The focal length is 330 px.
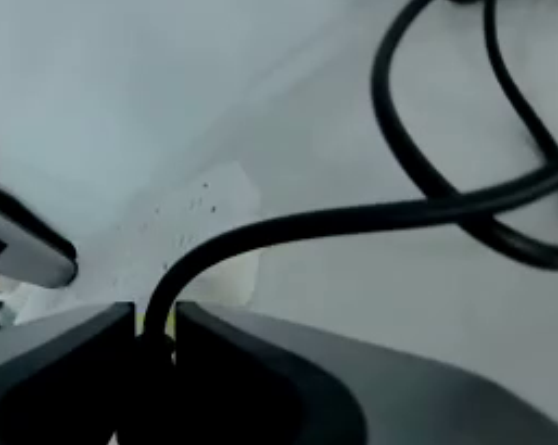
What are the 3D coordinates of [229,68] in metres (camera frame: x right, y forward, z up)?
(-0.065, 0.462, 0.233)

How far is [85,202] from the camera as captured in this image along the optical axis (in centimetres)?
113.8

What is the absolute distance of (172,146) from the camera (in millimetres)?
662

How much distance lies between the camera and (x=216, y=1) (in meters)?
0.375

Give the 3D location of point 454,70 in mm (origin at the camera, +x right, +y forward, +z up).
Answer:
(103, 175, 77)

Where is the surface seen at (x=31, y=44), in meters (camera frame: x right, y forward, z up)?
(-0.544, 0.520, 0.400)

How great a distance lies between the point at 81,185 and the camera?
1.029m

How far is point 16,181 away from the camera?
1.374 meters

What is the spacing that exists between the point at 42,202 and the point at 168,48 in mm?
1455

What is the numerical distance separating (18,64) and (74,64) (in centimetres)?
25.0

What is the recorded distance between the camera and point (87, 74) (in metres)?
0.557

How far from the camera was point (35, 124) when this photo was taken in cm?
80.8

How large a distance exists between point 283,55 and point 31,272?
1.313 feet

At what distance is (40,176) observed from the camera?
114.8 centimetres

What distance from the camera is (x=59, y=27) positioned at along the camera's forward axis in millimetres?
463

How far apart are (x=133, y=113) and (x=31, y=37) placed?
0.316m
